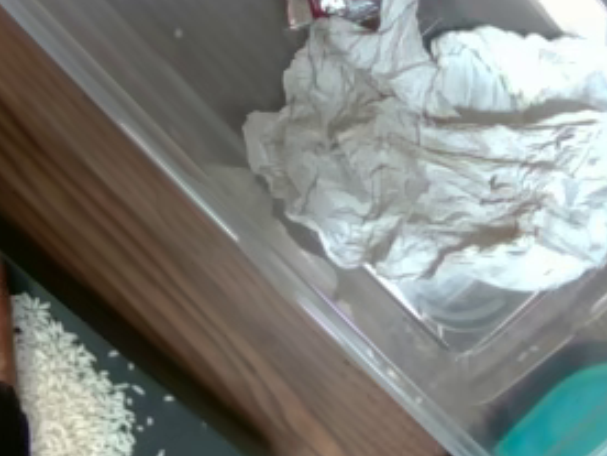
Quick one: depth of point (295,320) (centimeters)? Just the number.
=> 33.6
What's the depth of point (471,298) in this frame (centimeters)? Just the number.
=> 32.3
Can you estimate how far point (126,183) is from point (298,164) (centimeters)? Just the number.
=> 8.4
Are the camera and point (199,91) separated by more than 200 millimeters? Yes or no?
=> yes
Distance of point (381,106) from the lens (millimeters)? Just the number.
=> 286
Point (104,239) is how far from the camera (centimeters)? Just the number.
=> 32.4
